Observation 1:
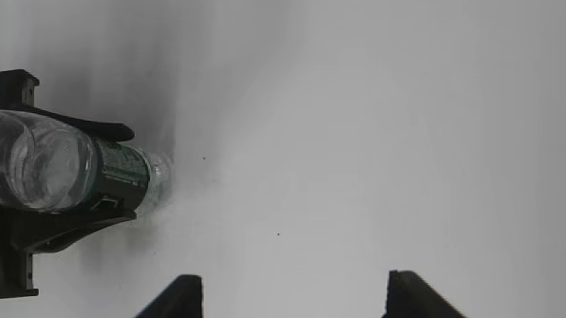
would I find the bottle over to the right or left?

Left

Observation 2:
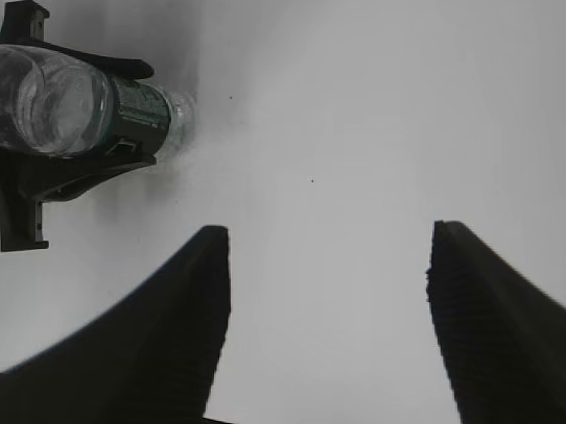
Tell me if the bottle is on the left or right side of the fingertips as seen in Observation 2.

Left

